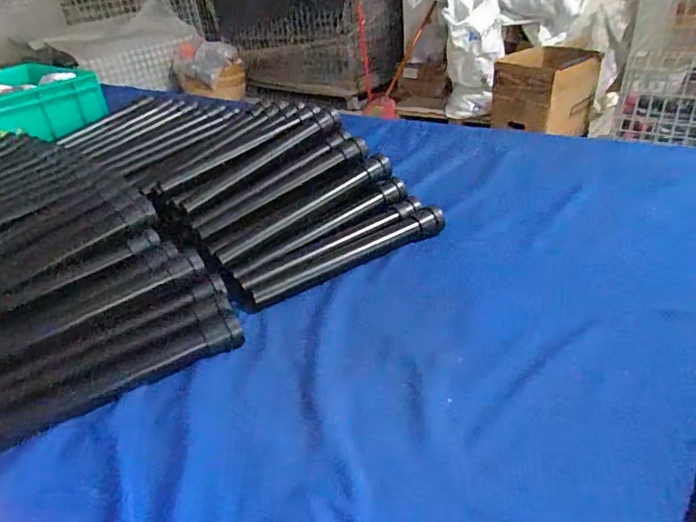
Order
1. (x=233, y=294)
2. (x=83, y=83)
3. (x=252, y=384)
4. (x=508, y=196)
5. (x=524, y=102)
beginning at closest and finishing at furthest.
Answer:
(x=252, y=384) → (x=233, y=294) → (x=508, y=196) → (x=83, y=83) → (x=524, y=102)

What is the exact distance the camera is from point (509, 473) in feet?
1.099

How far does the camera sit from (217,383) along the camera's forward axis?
430 mm

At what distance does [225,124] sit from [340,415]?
542 mm

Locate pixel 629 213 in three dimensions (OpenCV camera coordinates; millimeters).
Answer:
(339, -57, 594)

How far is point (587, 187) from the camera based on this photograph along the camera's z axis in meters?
0.664

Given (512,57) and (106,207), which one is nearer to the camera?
(106,207)

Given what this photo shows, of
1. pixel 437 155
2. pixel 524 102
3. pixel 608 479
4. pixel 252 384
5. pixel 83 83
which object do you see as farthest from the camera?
pixel 524 102

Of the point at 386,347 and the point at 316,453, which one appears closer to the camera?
the point at 316,453

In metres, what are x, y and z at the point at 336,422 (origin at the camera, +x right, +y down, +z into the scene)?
(-0.009, 0.126, 0.384)

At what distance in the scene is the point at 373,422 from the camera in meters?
0.381

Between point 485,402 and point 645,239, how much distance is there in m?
0.300

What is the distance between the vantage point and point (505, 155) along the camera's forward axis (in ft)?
2.563

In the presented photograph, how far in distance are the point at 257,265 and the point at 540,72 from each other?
178.1 centimetres

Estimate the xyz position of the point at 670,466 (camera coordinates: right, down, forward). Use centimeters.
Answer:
(20.9, 13.4, 32.0)

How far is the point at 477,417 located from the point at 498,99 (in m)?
1.986

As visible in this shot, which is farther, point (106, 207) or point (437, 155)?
point (437, 155)

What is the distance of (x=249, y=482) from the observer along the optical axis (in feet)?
1.144

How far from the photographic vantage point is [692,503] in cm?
29.9

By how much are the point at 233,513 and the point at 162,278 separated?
0.806ft

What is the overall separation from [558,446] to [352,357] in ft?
0.588

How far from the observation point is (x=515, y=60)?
2.097 metres

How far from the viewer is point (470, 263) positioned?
0.550m
